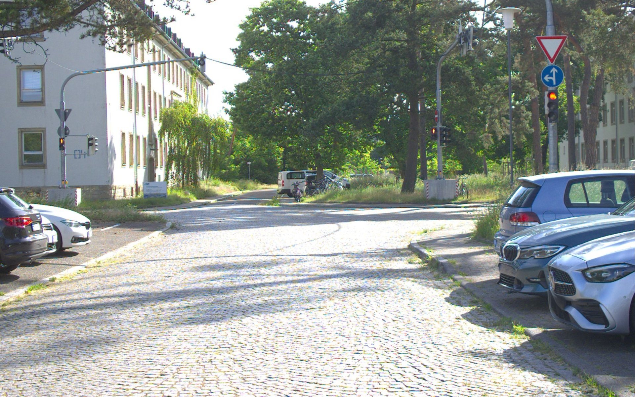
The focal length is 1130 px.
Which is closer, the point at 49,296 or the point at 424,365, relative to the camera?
the point at 424,365

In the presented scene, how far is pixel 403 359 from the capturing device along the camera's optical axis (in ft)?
30.2

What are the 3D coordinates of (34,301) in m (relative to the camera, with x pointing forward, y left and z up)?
(14.69, 3.64, -1.38)

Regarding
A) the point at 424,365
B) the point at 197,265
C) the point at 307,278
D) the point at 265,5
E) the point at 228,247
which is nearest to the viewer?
the point at 424,365

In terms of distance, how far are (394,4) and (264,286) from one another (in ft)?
139

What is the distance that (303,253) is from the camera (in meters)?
21.3

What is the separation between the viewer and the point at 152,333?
35.4 feet

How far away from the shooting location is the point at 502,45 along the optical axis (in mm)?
49651

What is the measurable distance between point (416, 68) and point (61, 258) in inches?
1478

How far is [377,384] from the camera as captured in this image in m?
8.22

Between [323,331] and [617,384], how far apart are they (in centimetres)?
333

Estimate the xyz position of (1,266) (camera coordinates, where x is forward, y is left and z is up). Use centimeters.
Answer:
(1505, 416, -95)

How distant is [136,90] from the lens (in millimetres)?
69423

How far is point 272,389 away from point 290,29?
65.3 meters

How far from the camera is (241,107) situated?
70.7 m

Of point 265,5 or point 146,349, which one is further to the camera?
point 265,5

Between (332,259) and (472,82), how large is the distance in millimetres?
35788

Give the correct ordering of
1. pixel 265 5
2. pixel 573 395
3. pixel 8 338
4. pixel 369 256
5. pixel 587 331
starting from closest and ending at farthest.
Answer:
pixel 573 395 < pixel 587 331 < pixel 8 338 < pixel 369 256 < pixel 265 5

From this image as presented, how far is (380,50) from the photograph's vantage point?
5502 cm

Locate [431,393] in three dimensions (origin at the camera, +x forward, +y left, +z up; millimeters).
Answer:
(7791, -800, -1362)

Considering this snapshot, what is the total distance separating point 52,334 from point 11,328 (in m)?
0.93

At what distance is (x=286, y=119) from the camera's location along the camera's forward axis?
71.2 meters

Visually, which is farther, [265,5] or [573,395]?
[265,5]
